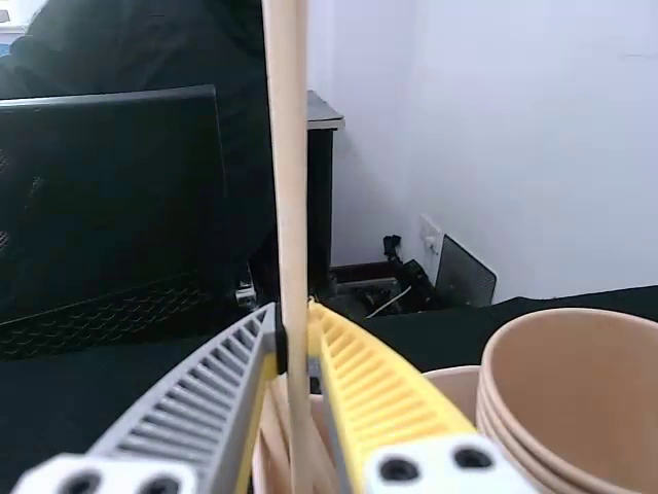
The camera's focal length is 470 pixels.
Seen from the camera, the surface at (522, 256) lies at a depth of 108.8 centimetres.
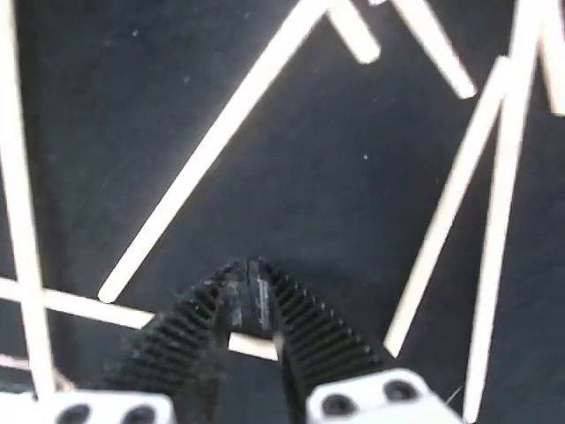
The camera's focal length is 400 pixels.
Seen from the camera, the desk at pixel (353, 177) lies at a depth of 12.4 centimetres.
